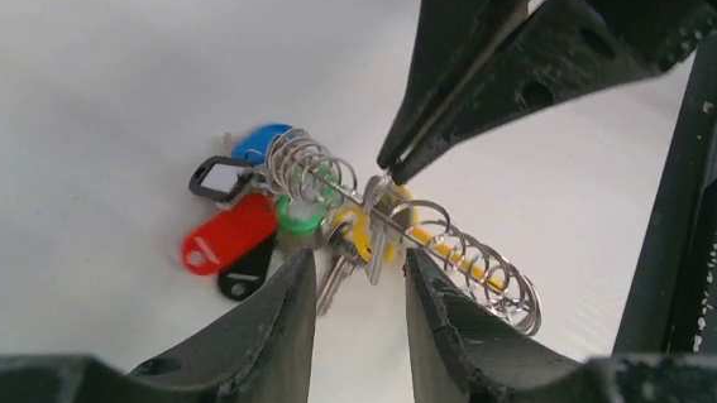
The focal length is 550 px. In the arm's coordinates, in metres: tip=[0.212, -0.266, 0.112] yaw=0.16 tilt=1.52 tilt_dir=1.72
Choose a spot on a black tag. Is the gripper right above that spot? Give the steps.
Black tag: pixel (223, 176)
Going straight down, the gripper lands at: (306, 380)
Offset right in the image ≈ -0.048 m
Offset up in the image ≈ 0.086 m
Image right, in the arm's axes = (cos(yaw), sin(yaw)) = (cos(0.16), sin(0.16)) = (0.987, 0.159)
Image up, in the arm's axes = (-sin(yaw), cos(yaw)) = (-0.159, 0.987)
Move = offset right × image right + offset up × image up = -0.048 × (0.987, 0.159) + 0.086 × (-0.159, 0.987) = (-0.061, 0.077) m
New position = tip + move = (0.212, -0.266) + (-0.061, 0.077) = (0.151, -0.189) m
Length of the move = √((-0.061)² + 0.077²) = 0.098 m
Lined up (within 0.02 m)? 0.098 ≥ 0.02, so no
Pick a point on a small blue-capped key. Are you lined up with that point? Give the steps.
Small blue-capped key: pixel (249, 150)
Going straight down, the gripper lands at: (306, 380)
Offset right in the image ≈ -0.038 m
Offset up in the image ≈ 0.107 m
Image right, in the arm's axes = (cos(yaw), sin(yaw)) = (cos(0.16), sin(0.16)) = (0.987, 0.159)
Image up, in the arm's axes = (-sin(yaw), cos(yaw)) = (-0.159, 0.987)
Move = offset right × image right + offset up × image up = -0.038 × (0.987, 0.159) + 0.107 × (-0.159, 0.987) = (-0.055, 0.100) m
New position = tip + move = (0.212, -0.266) + (-0.055, 0.100) = (0.157, -0.166) m
Length of the move = √((-0.055)² + 0.100²) = 0.114 m
Lined up (within 0.02 m)? 0.114 ≥ 0.02, so no
